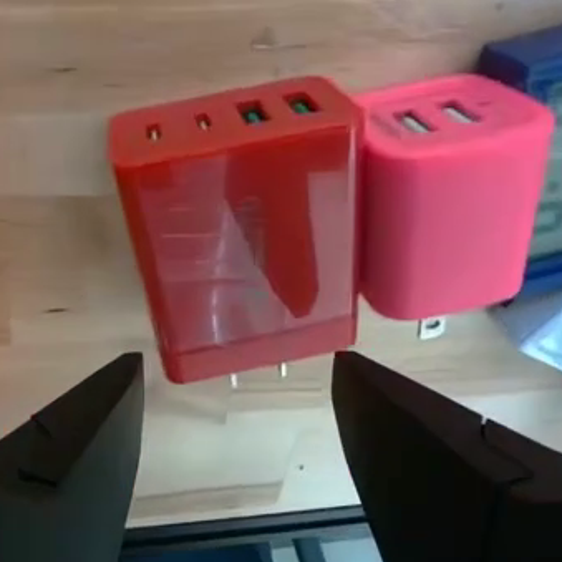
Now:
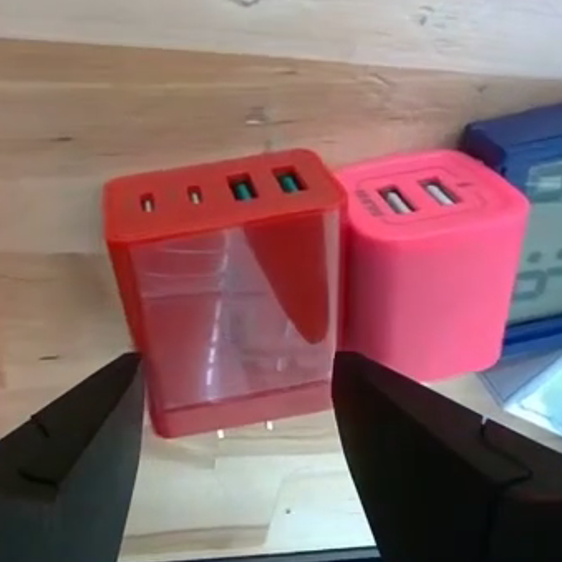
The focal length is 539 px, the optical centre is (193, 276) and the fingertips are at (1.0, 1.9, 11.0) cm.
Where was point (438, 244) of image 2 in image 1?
[459, 160]
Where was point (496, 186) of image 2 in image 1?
[518, 102]
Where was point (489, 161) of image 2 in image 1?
[510, 81]
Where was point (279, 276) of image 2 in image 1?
[293, 201]
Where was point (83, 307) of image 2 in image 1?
[89, 255]
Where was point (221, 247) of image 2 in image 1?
[232, 171]
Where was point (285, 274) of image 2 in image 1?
[300, 199]
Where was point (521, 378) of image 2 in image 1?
[538, 318]
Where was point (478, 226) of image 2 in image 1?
[501, 139]
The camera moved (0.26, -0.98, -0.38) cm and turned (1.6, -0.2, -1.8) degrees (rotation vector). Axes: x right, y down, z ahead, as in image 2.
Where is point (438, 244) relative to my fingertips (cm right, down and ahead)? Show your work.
Same point in image 1: (459, 160)
Lens distortion: small
Corrected for the turn = (459, 160) rotated by (-1.6, 0.2, 1.8) degrees = (463, 184)
Shift in y = 184 - 244 = -60 px
Pixels from centre = 184 - 276 = -92 px
Depth = (focal length · move down - pixels from centre · move ahead) / shift = (539 · (-0.98) - (-92) · (-0.38)) / (-60) = (-528.22 - 34.96) / (-60) = -563.18 / (-60) = 9.4 cm
Right of the camera = (x - centre x) · depth / focal length = (438 - 193) · 9.4 / 539 = 4.3 cm
Down from the camera = (y - centre y) · depth / focal length = (244 - 276) · 9.4 / 539 = -0.6 cm
From the fingertips = (right, down, depth) - fingertips = (4.3, -0.6, 9.4) - (1.0, 1.9, 11.0) = (3.3, -2.5, -1.6) cm
Between the fingers? no
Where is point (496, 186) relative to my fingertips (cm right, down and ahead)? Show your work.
Same point in image 1: (518, 102)
Lens distortion: small
Corrected for the turn = (518, 102) rotated by (-1.6, 0.2, 1.8) degrees = (523, 128)
Shift in y = 128 - 186 = -58 px
Pixels from centre = 128 - 276 = -148 px
Depth = (focal length · move down - pixels from centre · move ahead) / shift = (539 · (-0.98) - (-148) · (-0.38)) / (-58) = (-528.22 - 56.24) / (-58) = -584.46 / (-58) = 10.1 cm
Right of the camera = (x - centre x) · depth / focal length = (496 - 193) · 10.1 / 539 = 5.7 cm
Down from the camera = (y - centre y) · depth / focal length = (186 - 276) · 10.1 / 539 = -1.7 cm
From the fingertips = (right, down, depth) - fingertips = (5.7, -1.7, 10.1) - (1.0, 1.9, 11.0) = (4.7, -3.6, -0.9) cm
Between the fingers? no
